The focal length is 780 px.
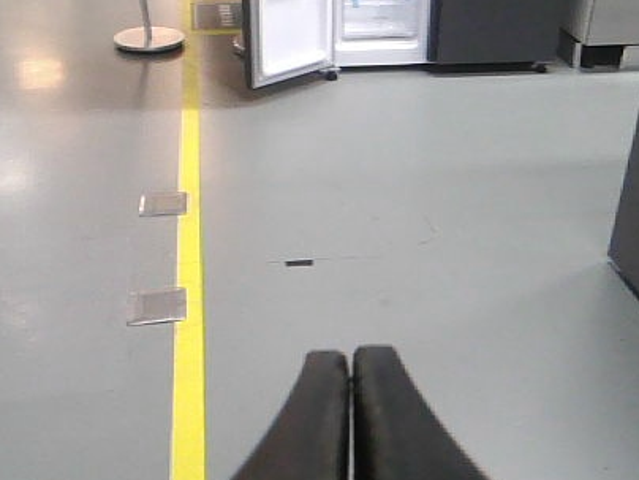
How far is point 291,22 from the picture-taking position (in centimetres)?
253.2

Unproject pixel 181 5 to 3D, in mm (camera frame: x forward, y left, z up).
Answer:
(3563, 632, 1071)

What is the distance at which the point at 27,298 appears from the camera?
1641mm

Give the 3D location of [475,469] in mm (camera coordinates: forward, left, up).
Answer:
(83, -16, -24)

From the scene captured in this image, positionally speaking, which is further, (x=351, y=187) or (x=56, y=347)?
(x=351, y=187)

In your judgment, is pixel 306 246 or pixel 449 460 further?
pixel 306 246

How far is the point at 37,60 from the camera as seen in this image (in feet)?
9.480

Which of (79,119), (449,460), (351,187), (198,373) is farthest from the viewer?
(79,119)

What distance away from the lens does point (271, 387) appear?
141.1 cm

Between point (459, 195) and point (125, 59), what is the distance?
1509mm

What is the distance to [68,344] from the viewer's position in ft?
4.982

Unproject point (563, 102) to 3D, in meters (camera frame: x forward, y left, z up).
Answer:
(2.592, -0.823, 0.463)

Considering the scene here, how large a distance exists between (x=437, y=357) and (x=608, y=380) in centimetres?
31.0

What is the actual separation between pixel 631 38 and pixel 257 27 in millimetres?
1431

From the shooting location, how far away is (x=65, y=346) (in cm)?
151.4

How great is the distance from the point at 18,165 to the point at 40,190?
174 millimetres

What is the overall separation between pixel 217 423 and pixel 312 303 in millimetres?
369

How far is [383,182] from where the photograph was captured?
6.832 ft

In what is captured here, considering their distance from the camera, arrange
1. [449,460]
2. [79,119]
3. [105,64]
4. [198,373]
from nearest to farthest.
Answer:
[449,460]
[198,373]
[79,119]
[105,64]

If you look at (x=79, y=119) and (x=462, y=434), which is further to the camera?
(x=79, y=119)

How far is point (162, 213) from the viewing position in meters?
1.944

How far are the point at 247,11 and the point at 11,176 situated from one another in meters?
0.871

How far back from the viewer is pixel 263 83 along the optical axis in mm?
2550
